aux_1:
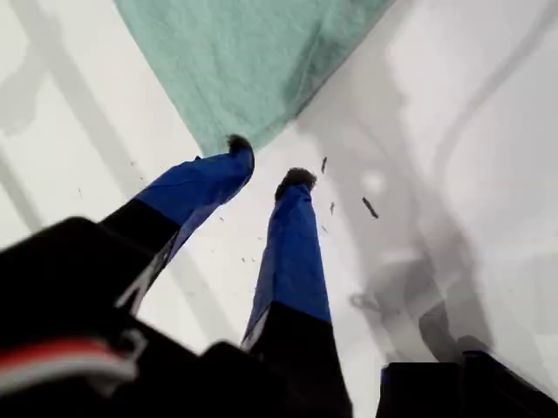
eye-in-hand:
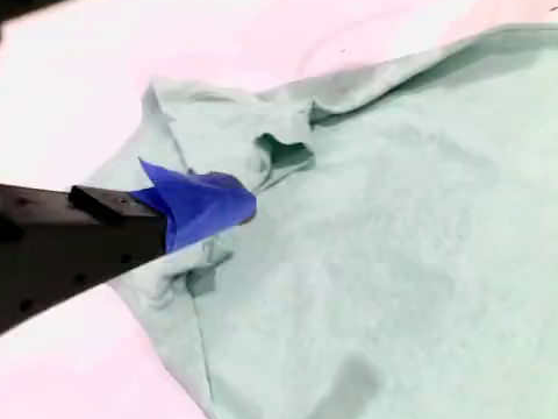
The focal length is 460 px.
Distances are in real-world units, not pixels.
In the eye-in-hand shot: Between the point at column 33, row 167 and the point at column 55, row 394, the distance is 14.7 centimetres.
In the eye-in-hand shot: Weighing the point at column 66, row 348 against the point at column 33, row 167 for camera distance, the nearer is the point at column 66, row 348.
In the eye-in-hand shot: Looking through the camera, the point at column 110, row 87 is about 28.3 centimetres away.
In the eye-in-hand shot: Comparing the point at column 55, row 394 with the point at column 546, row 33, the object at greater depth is the point at column 55, row 394.
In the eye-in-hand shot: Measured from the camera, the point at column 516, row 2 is 17.4 centimetres away.
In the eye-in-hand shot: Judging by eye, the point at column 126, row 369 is 18.4 centimetres from the camera.
